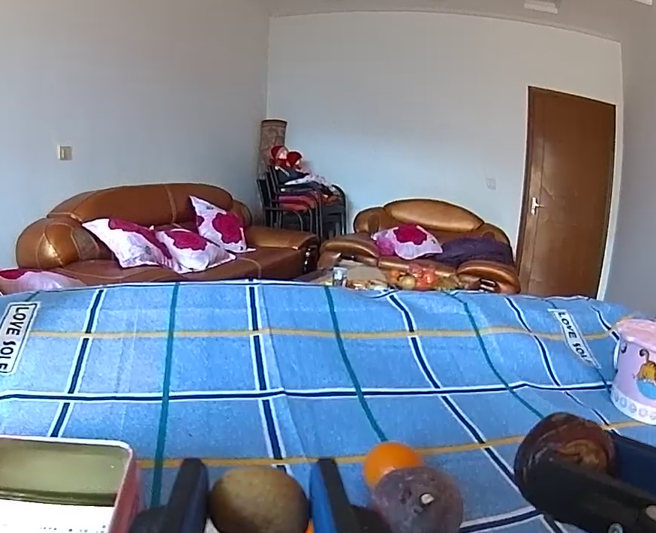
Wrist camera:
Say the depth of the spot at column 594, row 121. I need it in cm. 367.7 cm
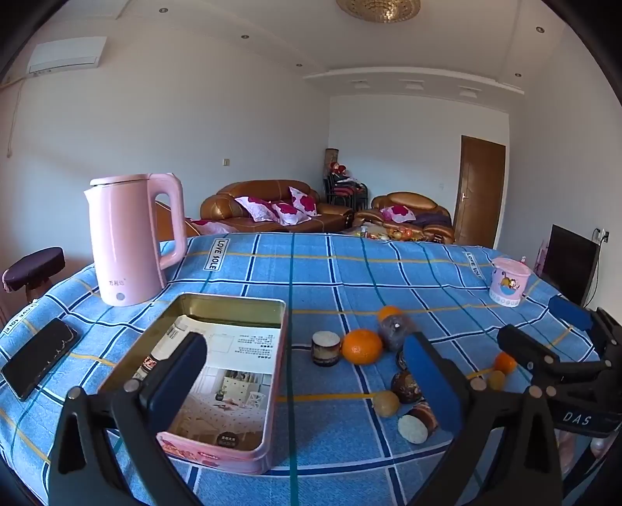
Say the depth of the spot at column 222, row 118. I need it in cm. 229.8 cm
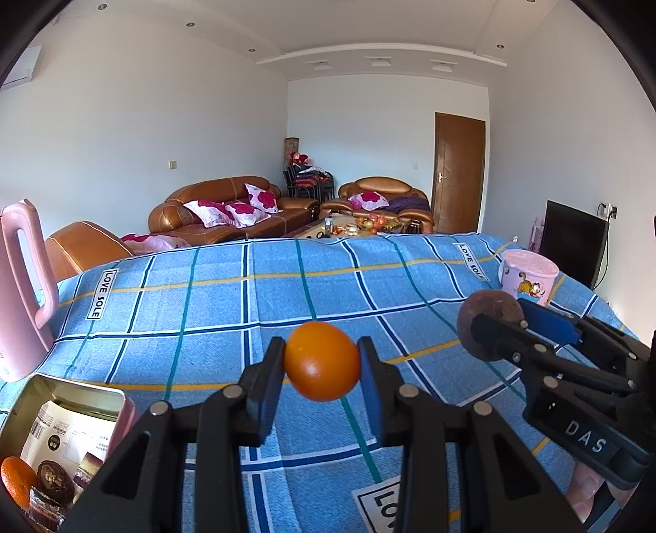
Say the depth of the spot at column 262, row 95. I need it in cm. 310.2 cm
